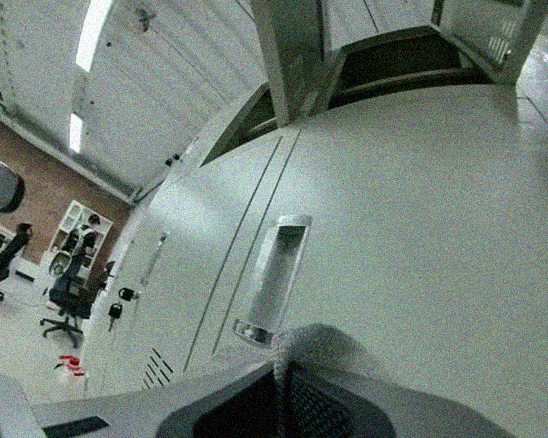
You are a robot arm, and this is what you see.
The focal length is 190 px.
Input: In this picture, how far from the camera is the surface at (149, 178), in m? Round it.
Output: 3.76 m
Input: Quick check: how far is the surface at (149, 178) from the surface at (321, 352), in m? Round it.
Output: 4.59 m
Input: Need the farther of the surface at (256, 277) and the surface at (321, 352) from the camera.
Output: The surface at (256, 277)
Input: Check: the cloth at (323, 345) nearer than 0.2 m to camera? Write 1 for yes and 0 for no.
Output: 1
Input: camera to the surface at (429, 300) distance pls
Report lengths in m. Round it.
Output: 0.07 m
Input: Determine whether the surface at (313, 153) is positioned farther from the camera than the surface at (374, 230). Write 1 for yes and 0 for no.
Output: 1
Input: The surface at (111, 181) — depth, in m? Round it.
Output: 3.78 m
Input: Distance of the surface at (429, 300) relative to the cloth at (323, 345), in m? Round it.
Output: 0.06 m
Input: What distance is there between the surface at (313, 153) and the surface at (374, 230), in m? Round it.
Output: 0.12 m
